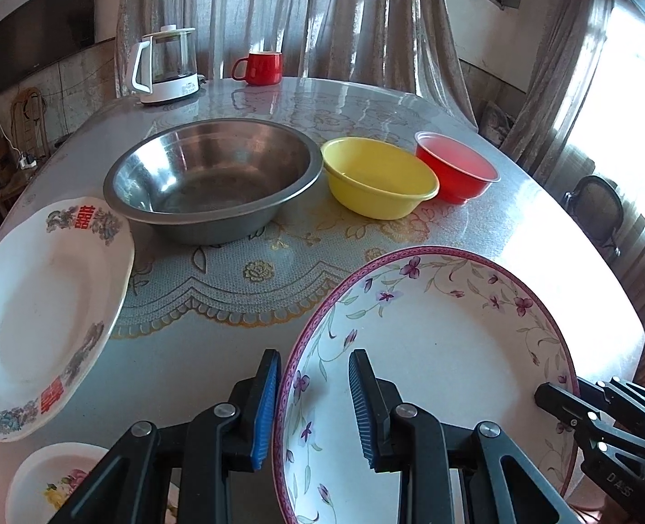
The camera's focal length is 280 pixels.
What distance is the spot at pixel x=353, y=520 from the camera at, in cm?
Depth: 8.4cm.
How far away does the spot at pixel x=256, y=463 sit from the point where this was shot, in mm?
Roughly 59mm.
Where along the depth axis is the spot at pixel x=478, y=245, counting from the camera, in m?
Somewhere near 0.249m.
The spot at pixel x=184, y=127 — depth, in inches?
The camera is 8.0in from the spot at pixel x=184, y=127.
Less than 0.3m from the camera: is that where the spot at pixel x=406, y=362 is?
yes
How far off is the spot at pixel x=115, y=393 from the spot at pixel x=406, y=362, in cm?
I get 16.3cm.
